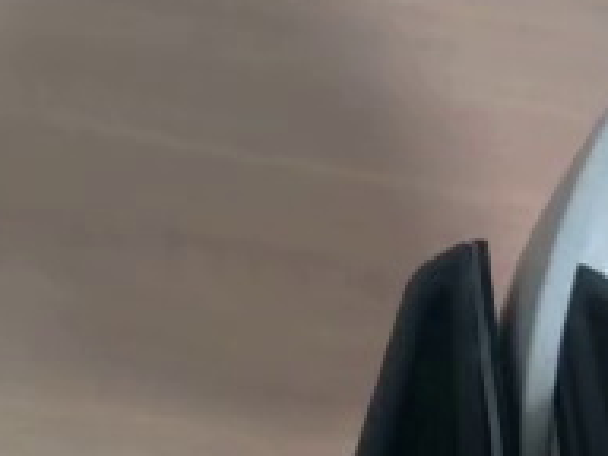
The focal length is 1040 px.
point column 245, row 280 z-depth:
32.0 centimeters
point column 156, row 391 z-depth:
30.4 centimeters
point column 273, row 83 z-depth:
34.7 centimeters
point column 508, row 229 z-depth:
33.6 centimeters
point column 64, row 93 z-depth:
33.4 centimeters
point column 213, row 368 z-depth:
30.8 centimeters
